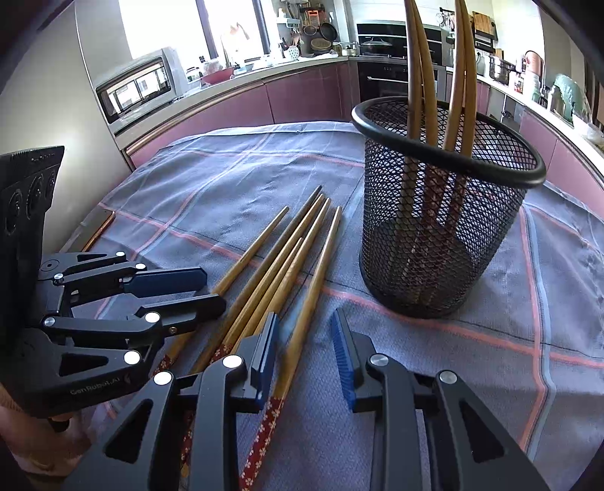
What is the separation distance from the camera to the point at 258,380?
0.238 feet

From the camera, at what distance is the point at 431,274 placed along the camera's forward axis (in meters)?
0.093

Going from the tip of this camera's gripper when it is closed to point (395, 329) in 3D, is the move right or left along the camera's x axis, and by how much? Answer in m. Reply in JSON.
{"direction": "right", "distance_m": 0.050}

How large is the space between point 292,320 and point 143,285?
0.099m

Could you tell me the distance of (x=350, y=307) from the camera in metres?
0.129

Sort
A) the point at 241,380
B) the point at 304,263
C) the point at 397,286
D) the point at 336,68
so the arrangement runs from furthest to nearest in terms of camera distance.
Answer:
1. the point at 336,68
2. the point at 304,263
3. the point at 397,286
4. the point at 241,380

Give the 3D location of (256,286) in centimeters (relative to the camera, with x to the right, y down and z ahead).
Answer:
(-3.1, 1.6, 14.8)

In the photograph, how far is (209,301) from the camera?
126mm

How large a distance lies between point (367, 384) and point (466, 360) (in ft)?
0.231

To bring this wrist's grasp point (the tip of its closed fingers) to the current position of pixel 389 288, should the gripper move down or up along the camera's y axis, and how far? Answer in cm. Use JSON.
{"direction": "up", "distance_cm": 2.2}

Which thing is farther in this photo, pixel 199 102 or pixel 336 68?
pixel 336 68

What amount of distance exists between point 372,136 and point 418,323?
3.92 inches

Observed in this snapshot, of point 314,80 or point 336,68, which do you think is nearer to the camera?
point 314,80

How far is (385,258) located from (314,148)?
0.646 feet

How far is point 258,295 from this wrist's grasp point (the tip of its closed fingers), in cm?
3.4

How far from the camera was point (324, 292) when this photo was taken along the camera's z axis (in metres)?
0.138

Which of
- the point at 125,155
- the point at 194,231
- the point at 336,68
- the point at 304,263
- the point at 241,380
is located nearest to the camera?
the point at 241,380

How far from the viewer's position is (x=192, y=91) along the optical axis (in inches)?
29.09

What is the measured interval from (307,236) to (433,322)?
0.333 ft

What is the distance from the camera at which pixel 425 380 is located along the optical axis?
0.070m

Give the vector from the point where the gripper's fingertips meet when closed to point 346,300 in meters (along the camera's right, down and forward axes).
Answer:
(0.024, -0.014, 0.003)

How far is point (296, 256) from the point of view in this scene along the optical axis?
0.154 meters

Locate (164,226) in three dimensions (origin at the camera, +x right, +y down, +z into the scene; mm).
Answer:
(-145, -36, 209)

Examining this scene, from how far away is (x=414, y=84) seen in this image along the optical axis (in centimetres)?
8.6

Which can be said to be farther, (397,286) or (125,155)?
(125,155)

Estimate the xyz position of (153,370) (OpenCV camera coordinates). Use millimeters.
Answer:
(-96, 70, 114)

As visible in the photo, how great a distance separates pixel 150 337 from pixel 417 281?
5.02 inches
